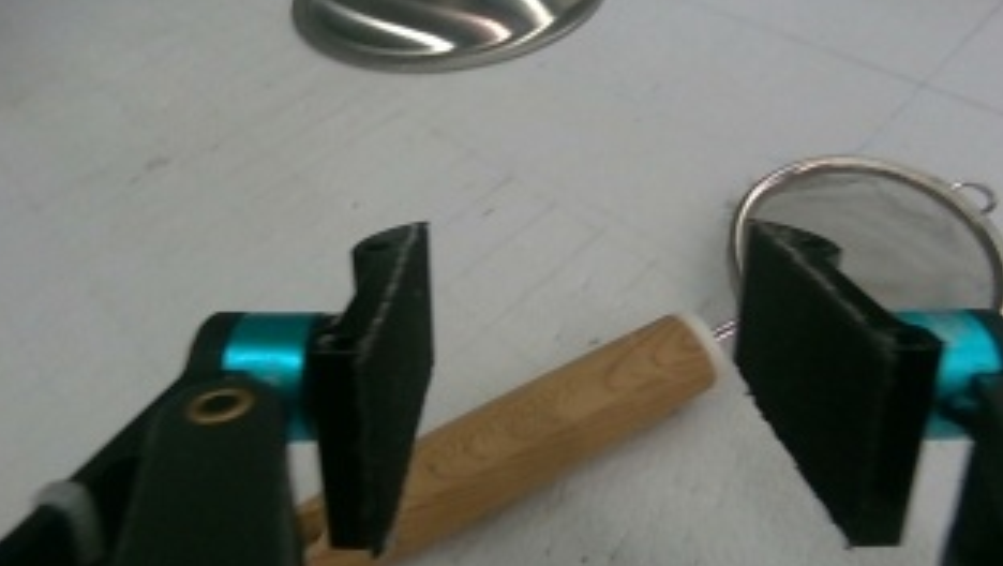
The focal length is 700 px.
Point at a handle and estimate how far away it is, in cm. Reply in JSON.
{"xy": [541, 429], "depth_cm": 15.1}
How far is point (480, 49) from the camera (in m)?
0.283
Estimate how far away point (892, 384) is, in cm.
7.0
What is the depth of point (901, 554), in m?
0.143
